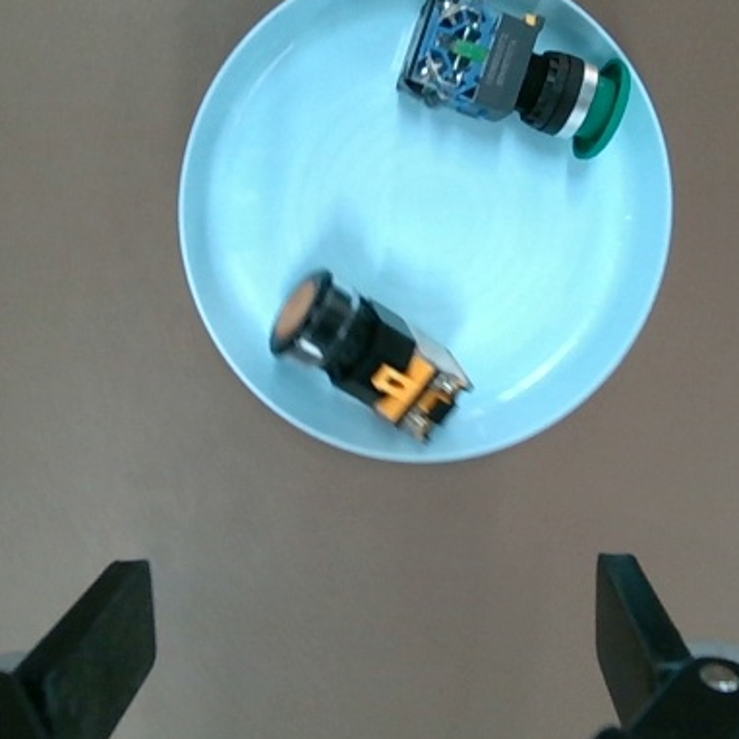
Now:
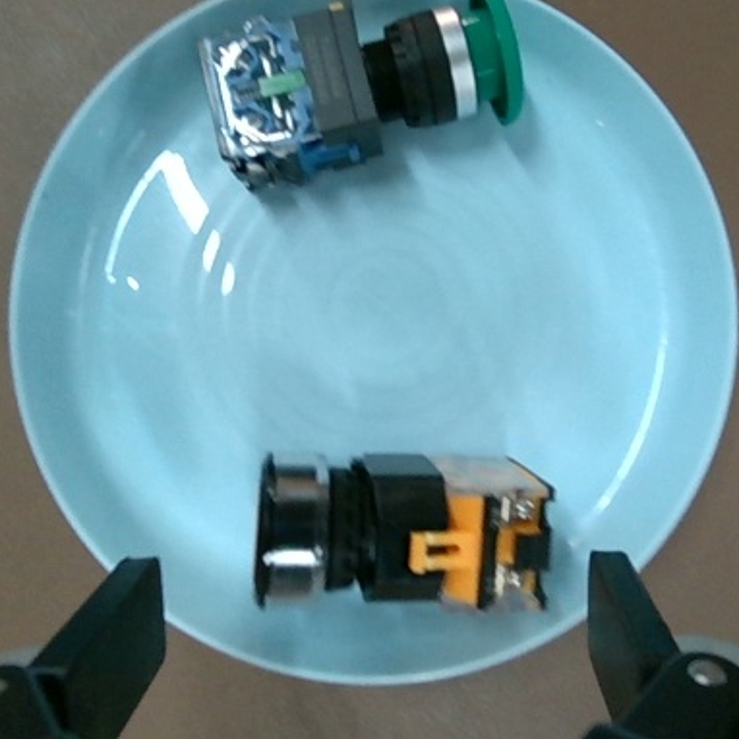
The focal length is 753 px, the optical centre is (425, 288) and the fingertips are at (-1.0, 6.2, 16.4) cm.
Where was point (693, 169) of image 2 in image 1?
[661, 249]
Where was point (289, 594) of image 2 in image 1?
[296, 358]
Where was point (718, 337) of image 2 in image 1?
[605, 356]
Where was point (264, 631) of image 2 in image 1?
[257, 366]
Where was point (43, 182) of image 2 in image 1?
[279, 7]
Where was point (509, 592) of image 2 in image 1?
[411, 425]
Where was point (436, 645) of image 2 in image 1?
[346, 427]
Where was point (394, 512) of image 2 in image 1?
[381, 347]
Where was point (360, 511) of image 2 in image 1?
[363, 336]
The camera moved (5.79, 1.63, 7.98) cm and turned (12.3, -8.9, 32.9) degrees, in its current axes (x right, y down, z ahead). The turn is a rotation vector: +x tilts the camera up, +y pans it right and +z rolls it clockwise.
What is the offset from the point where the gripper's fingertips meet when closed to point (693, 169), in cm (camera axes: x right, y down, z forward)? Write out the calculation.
Same point in image 1: (661, 249)
Lens distortion: small
Without the rotation = (661, 249) rotated by (-12.3, 8.9, -32.9) degrees = (771, 242)
Parallax in x = 771 - 693 = 78 px
Pixels from centre = 771 - 425 = 346 px
Depth = (focal length × move right - pixels from centre × move ahead) / parallax = (753 × 5.79 - 346 × 7.98) / 78 = (4359.87 - 2761.08) / 78 = 1598.79 / 78 = 20.5 cm
Right of the camera = (x - centre x) × depth / focal length = (693 - 425) × 20.5 / 753 = 7.3 cm
Down from the camera = (y - centre y) × depth / focal length = (169 - 288) × 20.5 / 753 = -3.2 cm
Offset = (right, down, depth) - fingertips = (7.3, -3.2, 20.5) - (-1.0, 6.2, 16.4) = (8.3, -9.4, 4.1) cm
Between the fingers? no
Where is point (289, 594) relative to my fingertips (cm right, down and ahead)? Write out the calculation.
Same point in image 1: (296, 358)
Lens distortion: small
Without the rotation = (296, 358) rotated by (-12.3, 8.9, -32.9) degrees = (512, 546)
Parallax in x = 512 - 289 = 223 px
Pixels from centre = 512 - 425 = 87 px
Depth = (focal length × move right - pixels from centre × move ahead) / parallax = (753 × 5.79 - 87 × 7.98) / 223 = (4359.87 - 694.26) / 223 = 3665.61 / 223 = 16.4 cm
Right of the camera = (x - centre x) × depth / focal length = (289 - 425) × 16.4 / 753 = -3.0 cm
Down from the camera = (y - centre y) × depth / focal length = (594 - 288) × 16.4 / 753 = 6.7 cm
Offset = (right, down, depth) - fingertips = (-3.0, 6.7, 16.4) - (-1.0, 6.2, 16.4) = (-2.0, 0.5, 0.0) cm
Between the fingers? yes
